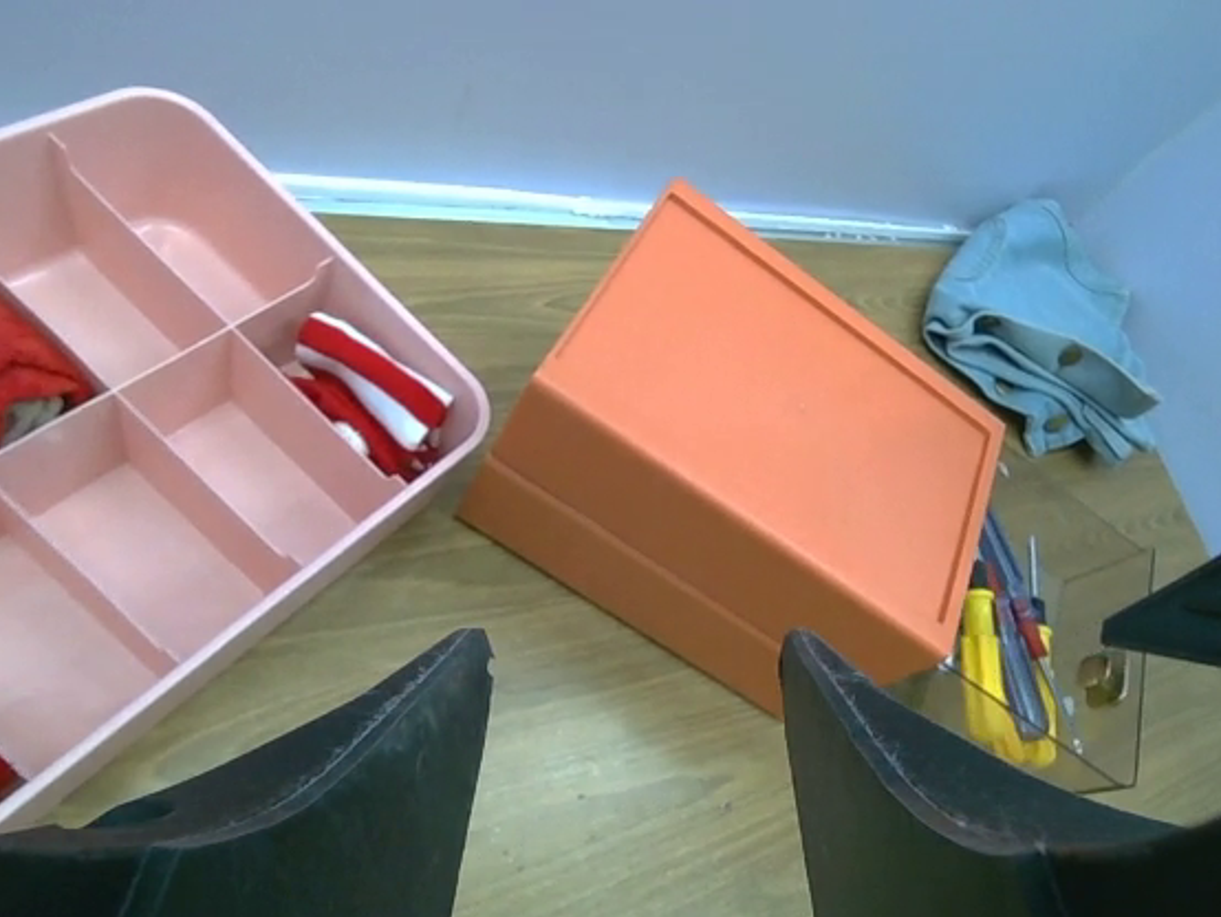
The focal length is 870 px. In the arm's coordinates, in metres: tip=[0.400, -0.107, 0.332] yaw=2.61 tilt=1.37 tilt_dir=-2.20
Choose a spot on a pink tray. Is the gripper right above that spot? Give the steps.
Pink tray: pixel (139, 538)
Spot straight below the gripper: (370, 857)
Error right in the image ≈ -0.128 m
Error up in the image ≈ 0.136 m
Image right, in the arm's axes = (cos(yaw), sin(yaw)) = (cos(2.61), sin(2.61)) = (-0.862, 0.507)
Image up, in the arm's axes = (-sin(yaw), cos(yaw)) = (-0.507, -0.862)
Move = error right × image right + error up × image up = -0.128 × (-0.862, 0.507) + 0.136 × (-0.507, -0.862) = (0.041, -0.182) m
Target = tip + move = (0.400, -0.107) + (0.041, -0.182) = (0.441, -0.289) m
Distance to move = √(0.041² + (-0.182)²) = 0.187 m
Lined up (within 0.02 m)? 0.187 ≥ 0.02, so no
